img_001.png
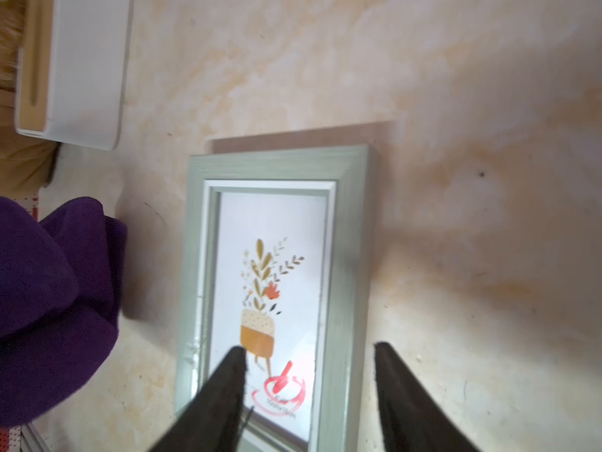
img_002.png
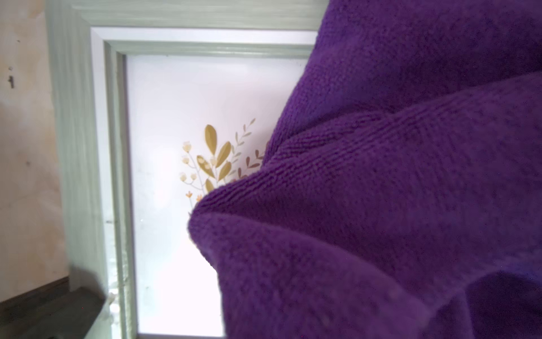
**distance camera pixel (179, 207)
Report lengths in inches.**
4.2 inches.

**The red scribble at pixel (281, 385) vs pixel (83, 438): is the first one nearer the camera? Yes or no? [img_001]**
Yes.

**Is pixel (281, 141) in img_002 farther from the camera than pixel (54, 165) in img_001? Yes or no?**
No.

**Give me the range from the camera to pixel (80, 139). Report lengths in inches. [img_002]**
4.1 inches.

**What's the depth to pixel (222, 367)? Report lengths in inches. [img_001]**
3.2 inches.

